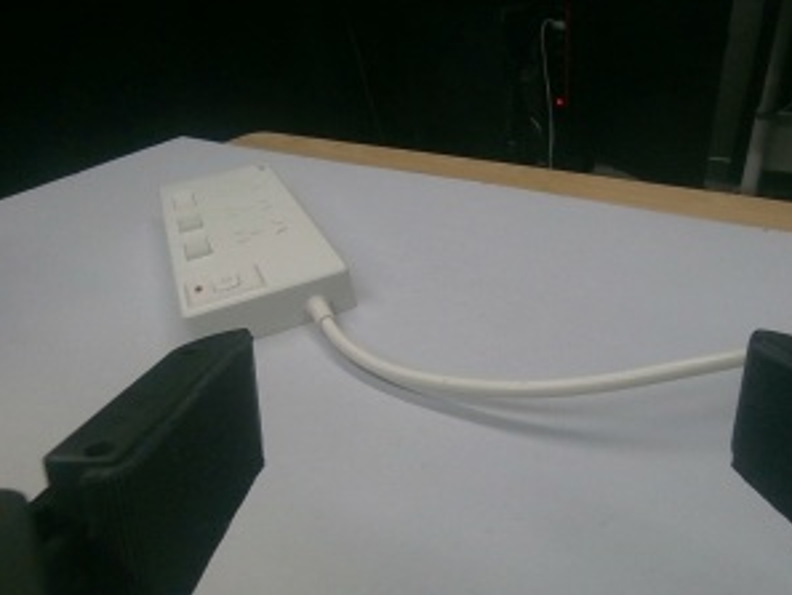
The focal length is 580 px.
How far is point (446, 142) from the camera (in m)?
1.693
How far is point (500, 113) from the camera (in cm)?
165.0
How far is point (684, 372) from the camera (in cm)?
20.9
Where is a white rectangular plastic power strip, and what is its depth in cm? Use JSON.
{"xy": [257, 260], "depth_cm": 31.9}
